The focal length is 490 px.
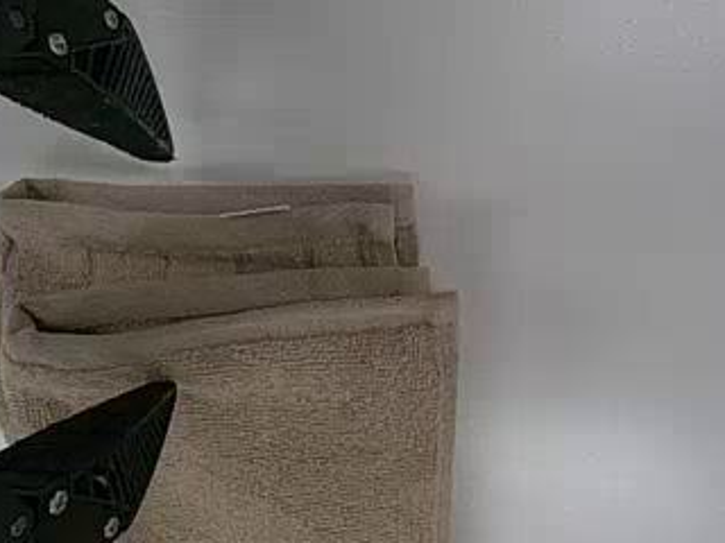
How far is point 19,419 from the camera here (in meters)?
0.201

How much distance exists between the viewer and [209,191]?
0.650ft

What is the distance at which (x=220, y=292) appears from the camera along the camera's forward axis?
0.638 feet

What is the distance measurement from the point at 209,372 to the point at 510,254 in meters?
0.132

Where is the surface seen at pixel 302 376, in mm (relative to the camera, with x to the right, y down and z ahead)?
(-24, 41, 192)

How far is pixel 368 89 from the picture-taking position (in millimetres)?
187

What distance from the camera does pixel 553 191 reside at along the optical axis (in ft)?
0.658

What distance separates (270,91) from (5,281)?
0.133 m

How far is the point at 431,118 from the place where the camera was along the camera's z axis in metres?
0.191

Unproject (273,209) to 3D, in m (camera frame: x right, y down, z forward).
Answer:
(-0.037, -0.025, 0.200)

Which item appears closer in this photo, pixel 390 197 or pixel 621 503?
pixel 390 197

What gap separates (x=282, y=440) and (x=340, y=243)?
0.083 metres

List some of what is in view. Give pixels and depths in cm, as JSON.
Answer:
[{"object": "towel", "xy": [329, 417], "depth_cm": 19.7}]

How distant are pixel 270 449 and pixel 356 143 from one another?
128 millimetres

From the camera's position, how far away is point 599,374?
0.749ft

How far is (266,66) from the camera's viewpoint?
18.5cm

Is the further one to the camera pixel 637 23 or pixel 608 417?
pixel 608 417
